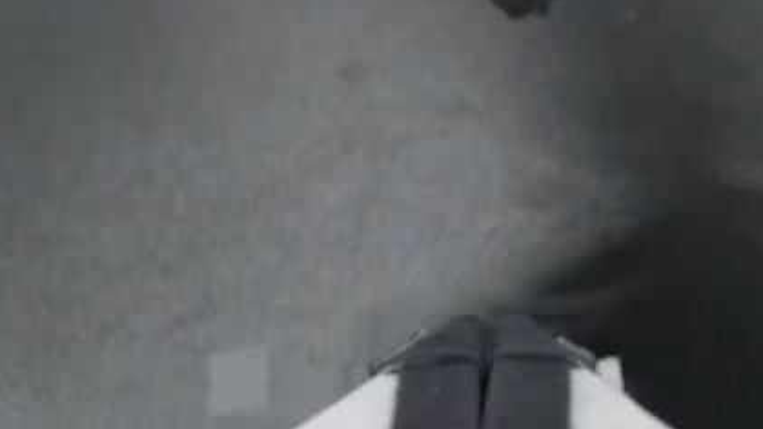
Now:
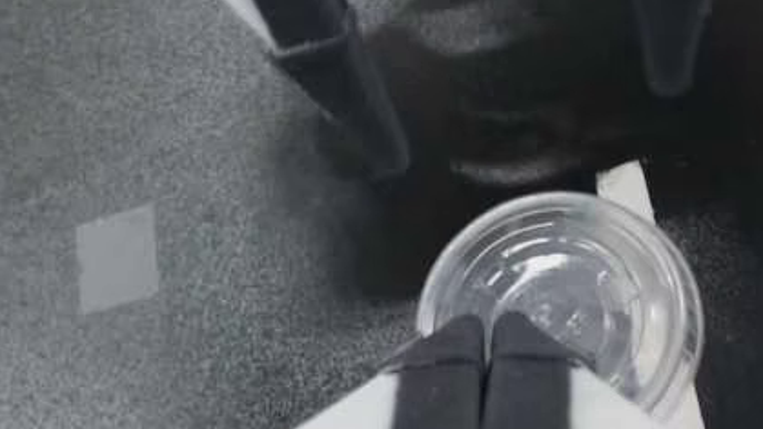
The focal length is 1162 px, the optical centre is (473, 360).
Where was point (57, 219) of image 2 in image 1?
[196, 348]
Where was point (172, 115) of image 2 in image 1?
[290, 286]
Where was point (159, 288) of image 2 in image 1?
[267, 404]
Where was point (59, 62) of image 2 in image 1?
[209, 240]
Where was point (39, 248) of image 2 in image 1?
[179, 367]
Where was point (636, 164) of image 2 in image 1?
[617, 357]
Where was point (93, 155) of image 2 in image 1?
[228, 307]
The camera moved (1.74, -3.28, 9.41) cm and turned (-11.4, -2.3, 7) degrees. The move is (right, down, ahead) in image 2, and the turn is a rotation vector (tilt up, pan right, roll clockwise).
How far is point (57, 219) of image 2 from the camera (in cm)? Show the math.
In image 1: (196, 348)
Lens distortion: small
With the camera's turn undone = (196, 348) rotated by (11.4, 2.3, -7) degrees = (226, 147)
Shift in x = 226 - 57 = 169 px
Pixels from centre = 226 - 473 = -247 px
Depth = (focal length * move right - pixels from centre * move ahead) / shift = (1162 * 1.74 - (-247) * 9.41) / 169 = (2021.88 - (-2324.27)) / 169 = 4346.15 / 169 = 25.7 cm
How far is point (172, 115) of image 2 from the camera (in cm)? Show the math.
In image 1: (290, 286)
Lens distortion: small
With the camera's turn undone = (290, 286) rotated by (11.4, 2.3, -7) degrees = (310, 70)
Shift in x = 310 - 172 = 138 px
Pixels from centre = 310 - 473 = -163 px
Depth = (focal length * move right - pixels from centre * move ahead) / shift = (1162 * 1.74 - (-163) * 9.41) / 138 = (2021.88 - (-1533.83)) / 138 = 3555.71 / 138 = 25.8 cm
